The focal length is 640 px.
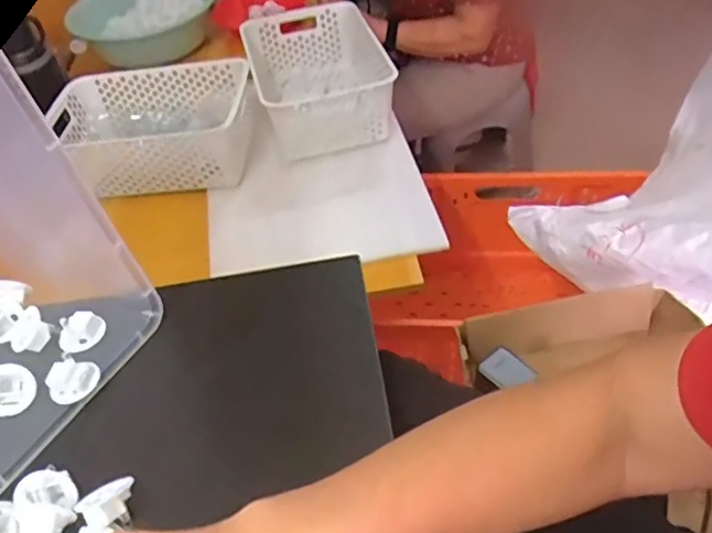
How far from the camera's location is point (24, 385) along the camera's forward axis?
42.3cm

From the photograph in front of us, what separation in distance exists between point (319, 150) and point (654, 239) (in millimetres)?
488

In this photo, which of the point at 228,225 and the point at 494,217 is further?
the point at 494,217

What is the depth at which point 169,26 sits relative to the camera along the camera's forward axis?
1.20 m

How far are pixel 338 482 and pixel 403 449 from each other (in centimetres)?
3.8

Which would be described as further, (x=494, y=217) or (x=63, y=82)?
(x=494, y=217)

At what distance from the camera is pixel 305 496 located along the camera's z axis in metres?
0.29

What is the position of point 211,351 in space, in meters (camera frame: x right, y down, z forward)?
(-0.119, 0.070, 0.521)

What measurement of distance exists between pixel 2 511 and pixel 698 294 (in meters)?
0.85

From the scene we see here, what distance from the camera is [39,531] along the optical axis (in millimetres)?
348

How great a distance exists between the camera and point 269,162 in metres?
1.01

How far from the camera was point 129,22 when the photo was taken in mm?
1234

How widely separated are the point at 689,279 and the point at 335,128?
0.54m

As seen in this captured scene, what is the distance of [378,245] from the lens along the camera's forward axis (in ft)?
2.95

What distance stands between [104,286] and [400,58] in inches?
42.12

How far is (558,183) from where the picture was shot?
4.097 ft

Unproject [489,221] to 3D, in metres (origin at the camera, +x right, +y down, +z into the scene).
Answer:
(0.284, -0.095, 1.349)

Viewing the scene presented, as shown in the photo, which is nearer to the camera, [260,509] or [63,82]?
[260,509]

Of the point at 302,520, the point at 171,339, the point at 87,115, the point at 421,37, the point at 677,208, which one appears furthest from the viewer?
the point at 421,37

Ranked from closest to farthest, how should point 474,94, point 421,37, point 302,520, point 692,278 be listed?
1. point 302,520
2. point 692,278
3. point 421,37
4. point 474,94

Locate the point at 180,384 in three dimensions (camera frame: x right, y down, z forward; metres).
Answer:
(-0.145, 0.097, 0.523)

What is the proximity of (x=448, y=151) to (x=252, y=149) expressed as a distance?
793mm

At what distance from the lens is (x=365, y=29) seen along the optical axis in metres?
1.05
